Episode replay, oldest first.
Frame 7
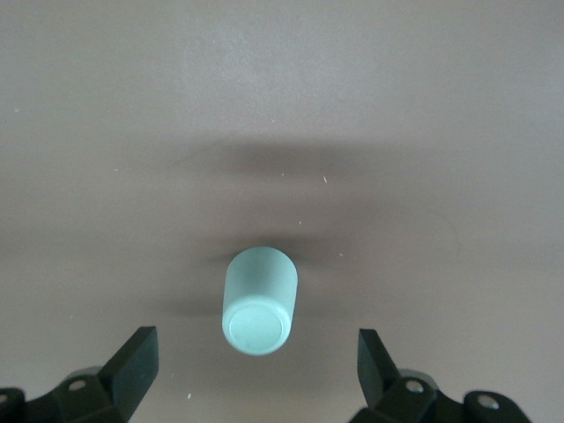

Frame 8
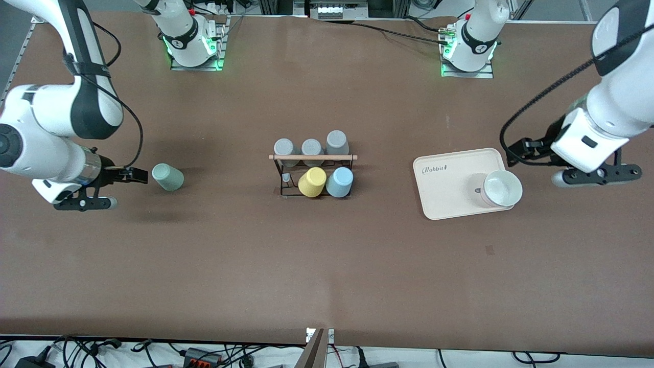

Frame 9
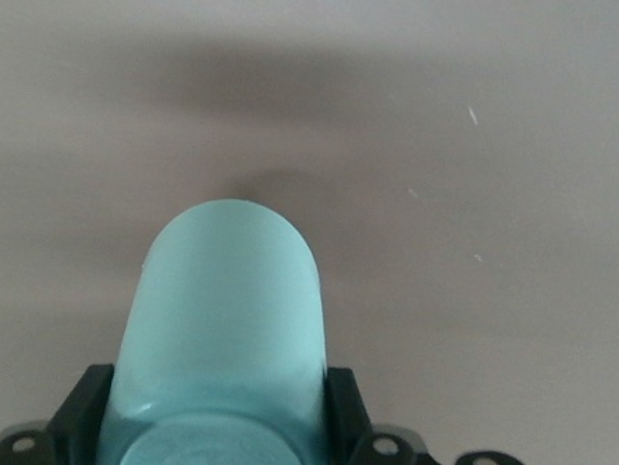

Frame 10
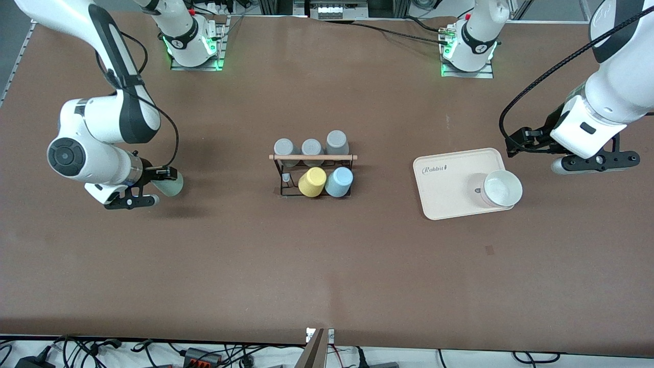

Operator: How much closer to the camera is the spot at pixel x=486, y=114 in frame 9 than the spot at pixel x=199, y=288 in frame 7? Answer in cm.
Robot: 9.0 cm
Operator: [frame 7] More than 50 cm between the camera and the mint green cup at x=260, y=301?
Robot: No
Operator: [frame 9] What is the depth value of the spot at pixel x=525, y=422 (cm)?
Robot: 35.0 cm
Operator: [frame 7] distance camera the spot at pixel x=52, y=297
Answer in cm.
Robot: 36.0 cm
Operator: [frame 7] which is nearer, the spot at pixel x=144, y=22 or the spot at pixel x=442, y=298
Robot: The spot at pixel x=144, y=22
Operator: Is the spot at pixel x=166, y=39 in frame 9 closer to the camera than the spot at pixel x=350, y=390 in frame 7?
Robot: Yes
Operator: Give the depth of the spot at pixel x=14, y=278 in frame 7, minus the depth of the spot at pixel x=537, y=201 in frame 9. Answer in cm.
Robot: 6.5 cm
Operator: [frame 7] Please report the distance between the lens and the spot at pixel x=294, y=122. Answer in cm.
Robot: 30.8 cm
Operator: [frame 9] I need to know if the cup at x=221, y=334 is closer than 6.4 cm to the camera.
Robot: No
